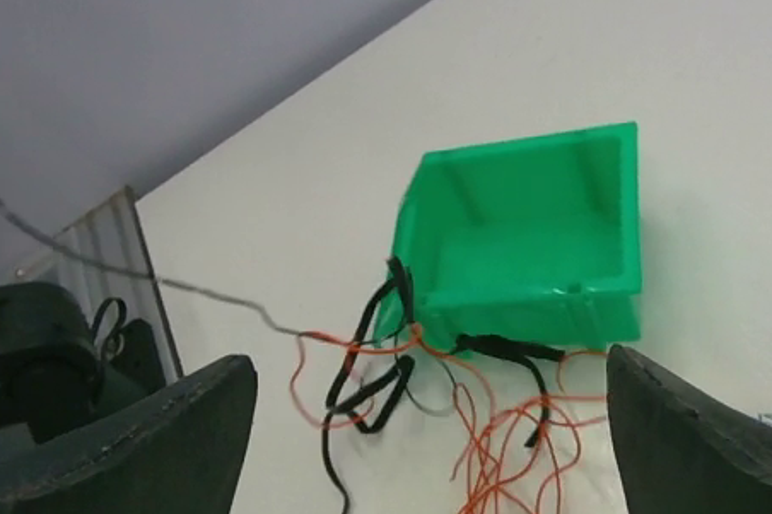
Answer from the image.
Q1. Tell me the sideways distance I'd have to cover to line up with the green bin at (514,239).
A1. Right 5.2 centimeters.

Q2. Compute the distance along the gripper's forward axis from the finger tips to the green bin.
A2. 25.4 centimeters.

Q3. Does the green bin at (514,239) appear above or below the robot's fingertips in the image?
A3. Above.

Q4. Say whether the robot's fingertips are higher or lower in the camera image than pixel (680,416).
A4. Higher.

